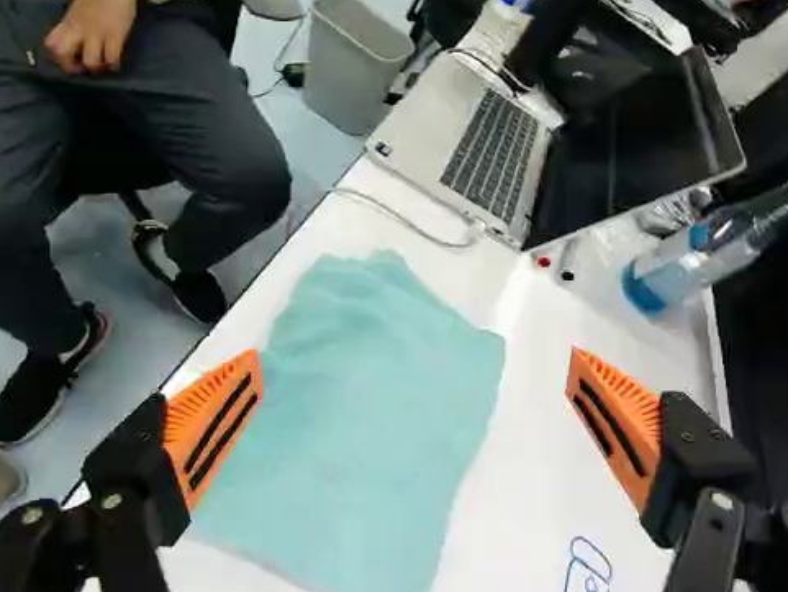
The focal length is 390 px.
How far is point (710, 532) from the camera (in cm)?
9.4
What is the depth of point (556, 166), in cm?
56.3
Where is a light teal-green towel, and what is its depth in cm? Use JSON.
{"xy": [333, 491], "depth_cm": 25.9}
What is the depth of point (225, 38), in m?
0.796
